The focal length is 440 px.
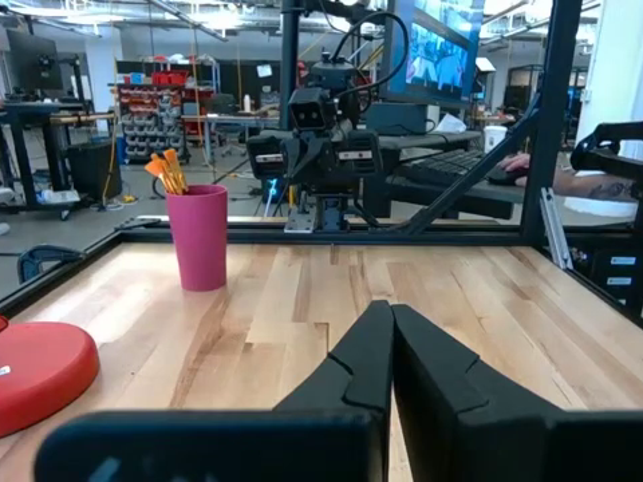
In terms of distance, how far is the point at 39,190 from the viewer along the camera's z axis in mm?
3331

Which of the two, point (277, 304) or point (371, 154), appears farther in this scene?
point (371, 154)

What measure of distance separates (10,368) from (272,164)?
13.57 inches

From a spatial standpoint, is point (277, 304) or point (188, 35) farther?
point (188, 35)

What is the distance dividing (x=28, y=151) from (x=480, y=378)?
405.0 cm

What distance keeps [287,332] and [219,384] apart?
3.18 inches

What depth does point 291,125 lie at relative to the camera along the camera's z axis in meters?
0.565

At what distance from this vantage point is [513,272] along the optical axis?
49.2cm

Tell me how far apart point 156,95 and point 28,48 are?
2.836 ft

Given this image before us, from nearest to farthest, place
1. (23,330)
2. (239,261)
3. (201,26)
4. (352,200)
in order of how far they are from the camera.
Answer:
(23,330), (239,261), (352,200), (201,26)

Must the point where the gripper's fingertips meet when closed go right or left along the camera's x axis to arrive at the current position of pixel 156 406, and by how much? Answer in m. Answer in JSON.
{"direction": "left", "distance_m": 0.132}

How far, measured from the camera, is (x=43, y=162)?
137.04 inches

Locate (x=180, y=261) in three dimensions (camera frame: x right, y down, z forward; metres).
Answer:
(-0.144, 0.021, 0.456)

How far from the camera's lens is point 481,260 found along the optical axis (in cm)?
52.4

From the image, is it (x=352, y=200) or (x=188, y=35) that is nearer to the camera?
(x=352, y=200)

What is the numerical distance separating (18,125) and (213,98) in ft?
4.497

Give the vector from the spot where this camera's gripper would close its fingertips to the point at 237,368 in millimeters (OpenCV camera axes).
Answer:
(-83, 81, 237)

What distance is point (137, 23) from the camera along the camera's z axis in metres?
3.636

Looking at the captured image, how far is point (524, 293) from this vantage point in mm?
447

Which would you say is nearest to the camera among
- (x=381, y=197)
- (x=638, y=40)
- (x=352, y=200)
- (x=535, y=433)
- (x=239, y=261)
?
(x=535, y=433)

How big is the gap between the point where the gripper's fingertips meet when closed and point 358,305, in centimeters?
32.4

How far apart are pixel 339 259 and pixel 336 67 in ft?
0.784

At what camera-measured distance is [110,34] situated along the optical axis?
366.9 centimetres

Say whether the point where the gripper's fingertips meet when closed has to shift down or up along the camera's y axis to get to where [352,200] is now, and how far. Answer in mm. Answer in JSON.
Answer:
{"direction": "up", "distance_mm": 78}

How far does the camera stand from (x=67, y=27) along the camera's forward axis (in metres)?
3.647

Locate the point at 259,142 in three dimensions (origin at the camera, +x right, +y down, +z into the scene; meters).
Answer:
(-0.077, -0.124, 0.553)

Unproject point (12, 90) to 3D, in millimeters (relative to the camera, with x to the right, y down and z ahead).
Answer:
(-2203, -1079, 3245)
